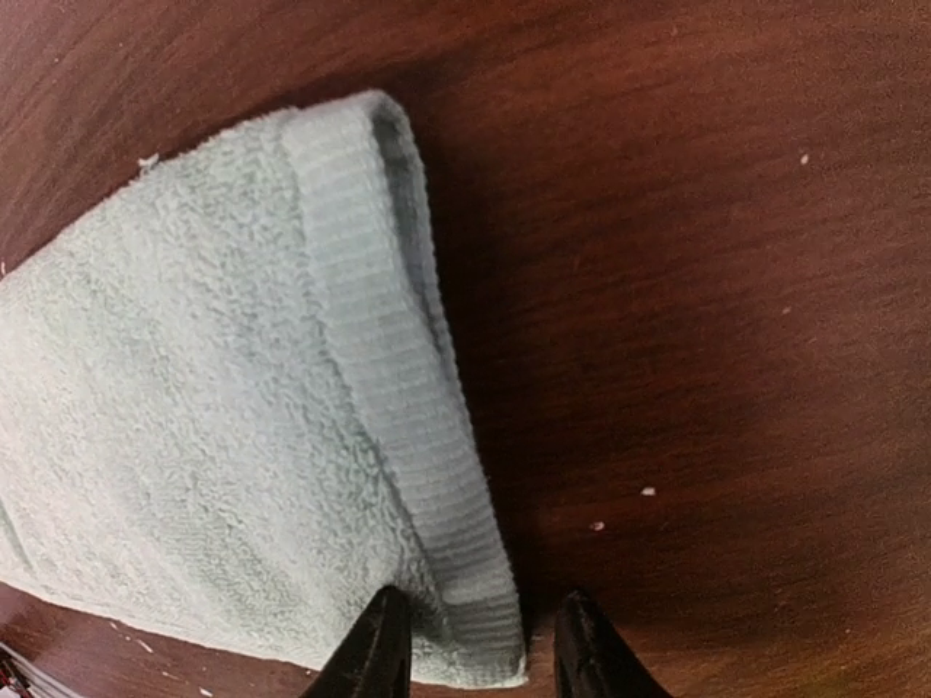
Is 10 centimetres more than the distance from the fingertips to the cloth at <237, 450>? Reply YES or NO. YES.
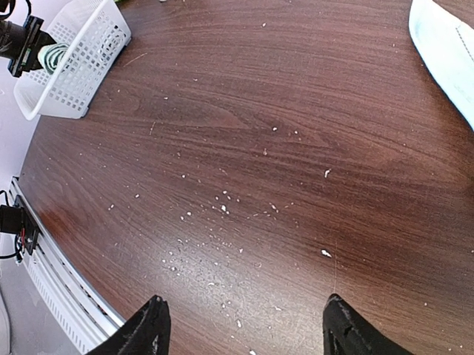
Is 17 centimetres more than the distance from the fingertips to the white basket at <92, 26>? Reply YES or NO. NO.
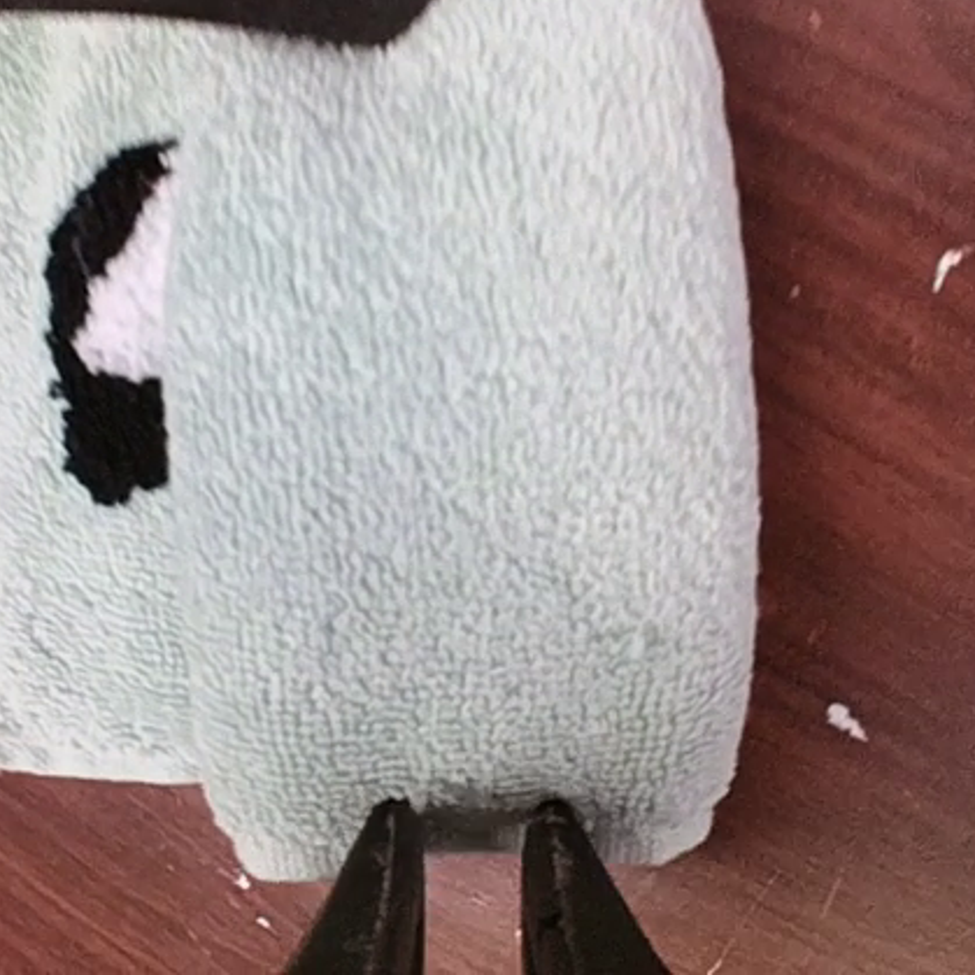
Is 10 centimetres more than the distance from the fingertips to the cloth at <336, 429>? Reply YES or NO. YES.
